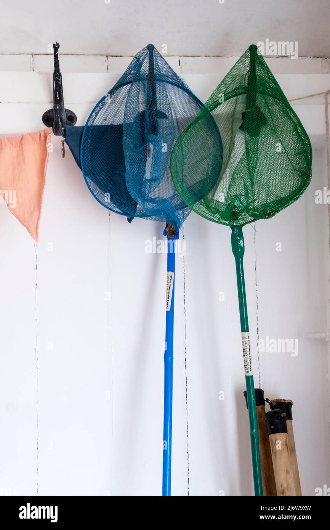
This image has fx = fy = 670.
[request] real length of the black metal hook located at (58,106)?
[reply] About 15.3cm
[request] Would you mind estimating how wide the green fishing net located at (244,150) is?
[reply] About 20.8cm
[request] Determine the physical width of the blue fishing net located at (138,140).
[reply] About 24.4cm
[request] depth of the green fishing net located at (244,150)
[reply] About 104.9cm
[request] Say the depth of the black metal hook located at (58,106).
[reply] About 109.0cm
